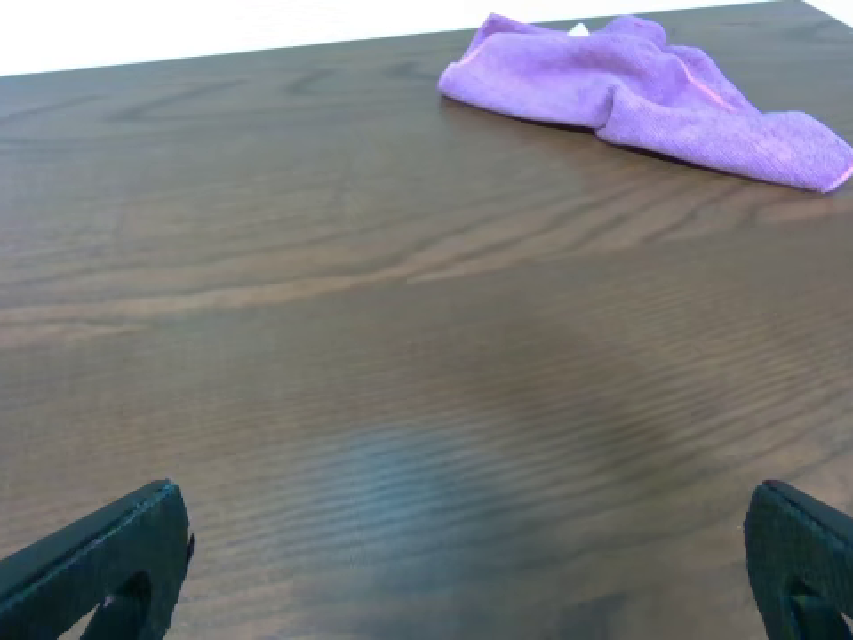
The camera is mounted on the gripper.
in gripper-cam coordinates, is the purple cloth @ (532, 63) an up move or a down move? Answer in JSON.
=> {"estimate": "up"}
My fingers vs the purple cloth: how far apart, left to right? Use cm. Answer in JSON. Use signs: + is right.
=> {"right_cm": 5.4}
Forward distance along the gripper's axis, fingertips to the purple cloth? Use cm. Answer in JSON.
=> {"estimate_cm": 41.4}
